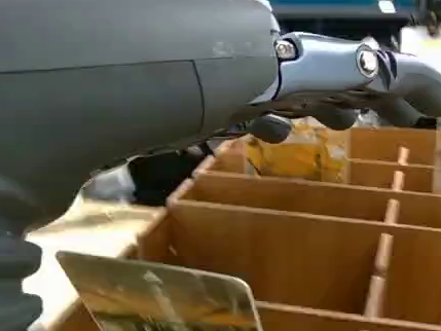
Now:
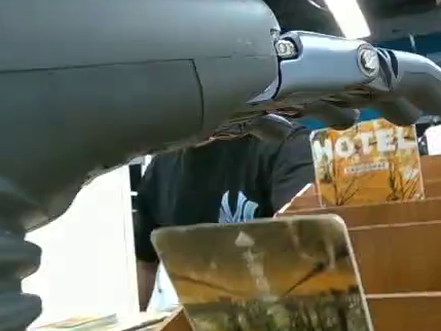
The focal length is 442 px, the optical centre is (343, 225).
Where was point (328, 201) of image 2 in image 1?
[252, 165]
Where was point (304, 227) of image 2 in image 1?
[210, 282]
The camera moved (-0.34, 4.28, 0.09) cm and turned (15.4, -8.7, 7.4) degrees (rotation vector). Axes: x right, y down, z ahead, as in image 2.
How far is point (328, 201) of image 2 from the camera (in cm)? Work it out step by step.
In image 1: (252, 165)
Lens distortion: small
Without the rotation = (252, 165) rotated by (-15.4, 8.7, -7.4) degrees = (321, 292)
Parallax in y = 292 - 201 = 91 px
Pixels from centre = 292 - 225 = 67 px
Depth = (focal length * move down - pixels from centre * move ahead) / parallax = (442 * 4.28 - 67 * 0.09) / 91 = (1891.76 - 6.03) / 91 = 1885.73 / 91 = 20.7 cm
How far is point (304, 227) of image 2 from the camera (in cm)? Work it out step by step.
In image 1: (210, 282)
Lens distortion: small
Without the rotation = (210, 282) rotated by (-15.4, 8.7, -7.4) degrees = (290, 420)
Parallax in y = 420 - 227 = 193 px
Pixels from centre = 420 - 225 = 195 px
Depth = (focal length * move down - pixels from centre * move ahead) / parallax = (442 * 4.28 - 195 * 0.09) / 193 = (1891.76 - 17.55) / 193 = 1874.21 / 193 = 9.7 cm
